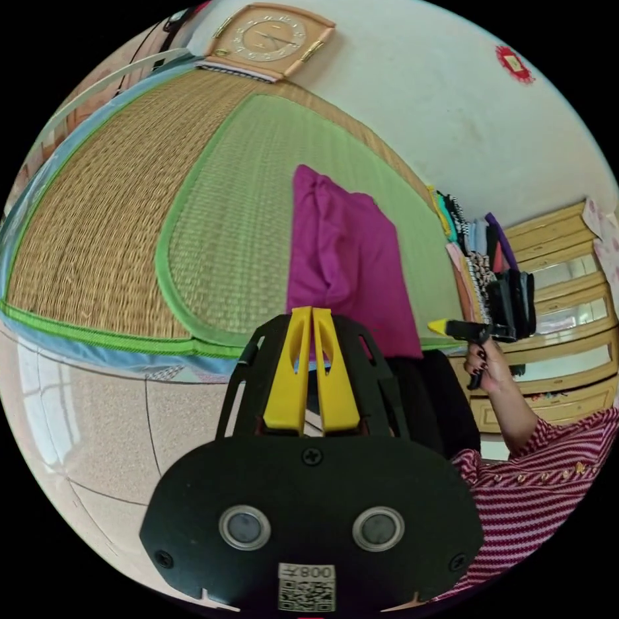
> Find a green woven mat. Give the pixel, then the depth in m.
[237, 211], 0.24m
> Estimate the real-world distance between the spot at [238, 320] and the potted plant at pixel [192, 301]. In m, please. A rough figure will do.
No potted plant visible.
